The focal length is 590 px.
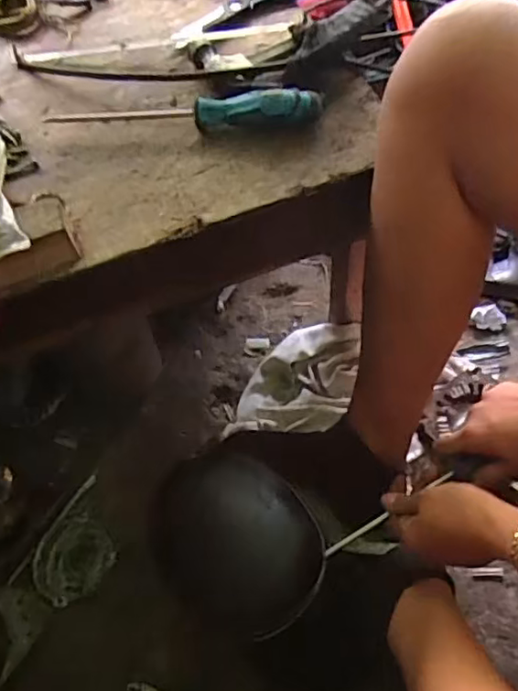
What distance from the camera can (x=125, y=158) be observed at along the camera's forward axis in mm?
524

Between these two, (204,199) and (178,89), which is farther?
(178,89)

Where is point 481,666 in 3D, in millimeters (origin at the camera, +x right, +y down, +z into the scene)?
(163, 234, 423)

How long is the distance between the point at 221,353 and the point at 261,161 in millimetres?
341

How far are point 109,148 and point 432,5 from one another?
67.3cm

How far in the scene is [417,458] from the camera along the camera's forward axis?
66.1 cm

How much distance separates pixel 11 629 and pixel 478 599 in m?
0.475

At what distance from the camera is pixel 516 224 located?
0.434 meters

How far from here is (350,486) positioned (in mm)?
641

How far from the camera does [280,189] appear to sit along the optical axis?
0.487 metres

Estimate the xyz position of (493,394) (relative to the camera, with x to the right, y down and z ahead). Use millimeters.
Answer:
(215, 44, 532)

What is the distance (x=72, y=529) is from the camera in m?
0.668

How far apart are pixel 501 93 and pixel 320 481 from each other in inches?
16.30

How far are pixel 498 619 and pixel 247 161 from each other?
1.685ft

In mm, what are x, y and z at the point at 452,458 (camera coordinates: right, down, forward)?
(177, 103, 532)

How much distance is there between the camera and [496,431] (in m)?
0.507

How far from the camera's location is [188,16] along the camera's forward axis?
2.095 feet

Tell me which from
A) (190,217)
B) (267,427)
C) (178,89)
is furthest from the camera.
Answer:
(267,427)

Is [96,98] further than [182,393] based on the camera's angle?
No

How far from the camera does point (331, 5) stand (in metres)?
0.934

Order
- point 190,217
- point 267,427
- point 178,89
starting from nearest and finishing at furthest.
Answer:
point 190,217 < point 178,89 < point 267,427

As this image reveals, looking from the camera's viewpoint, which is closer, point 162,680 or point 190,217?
point 190,217

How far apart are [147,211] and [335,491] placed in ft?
1.167
